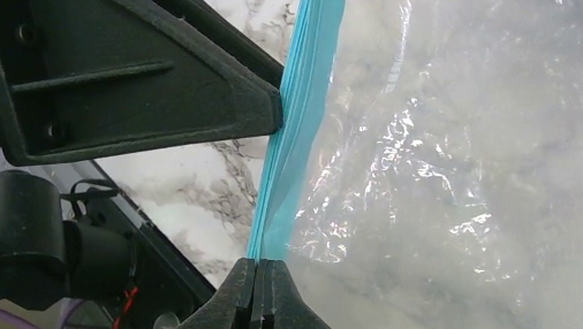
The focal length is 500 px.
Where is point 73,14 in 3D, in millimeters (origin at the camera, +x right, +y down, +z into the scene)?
(-63, -43, 147)

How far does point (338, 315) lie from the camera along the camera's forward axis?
31.6 centimetres

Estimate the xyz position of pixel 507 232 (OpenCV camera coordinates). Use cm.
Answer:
(12.0, 3.8, 27.6)

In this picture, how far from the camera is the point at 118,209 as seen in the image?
0.461 m

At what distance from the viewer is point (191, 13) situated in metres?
0.173

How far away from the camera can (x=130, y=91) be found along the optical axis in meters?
0.151

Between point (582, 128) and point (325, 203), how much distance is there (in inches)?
6.29

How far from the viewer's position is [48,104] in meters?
0.156

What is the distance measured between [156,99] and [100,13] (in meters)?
0.028

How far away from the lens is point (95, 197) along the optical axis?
46.9 cm

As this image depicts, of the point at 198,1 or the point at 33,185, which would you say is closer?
the point at 198,1

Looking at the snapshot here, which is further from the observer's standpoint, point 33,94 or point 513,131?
point 513,131

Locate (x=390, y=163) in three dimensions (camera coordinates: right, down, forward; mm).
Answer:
(64, 0, 329)

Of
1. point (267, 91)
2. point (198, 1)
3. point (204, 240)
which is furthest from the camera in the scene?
point (204, 240)

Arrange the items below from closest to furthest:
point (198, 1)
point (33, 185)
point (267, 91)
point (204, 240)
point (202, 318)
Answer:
1. point (202, 318)
2. point (267, 91)
3. point (198, 1)
4. point (33, 185)
5. point (204, 240)

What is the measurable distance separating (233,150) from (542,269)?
0.244 meters

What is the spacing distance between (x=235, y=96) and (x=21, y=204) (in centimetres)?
25.8

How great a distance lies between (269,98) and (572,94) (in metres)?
0.213

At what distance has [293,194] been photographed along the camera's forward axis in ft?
0.489

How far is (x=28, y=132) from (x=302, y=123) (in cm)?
8.3

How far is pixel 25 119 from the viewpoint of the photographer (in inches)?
5.88

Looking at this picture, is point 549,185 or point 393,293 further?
point 393,293

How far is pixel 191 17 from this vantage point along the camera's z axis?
173 mm
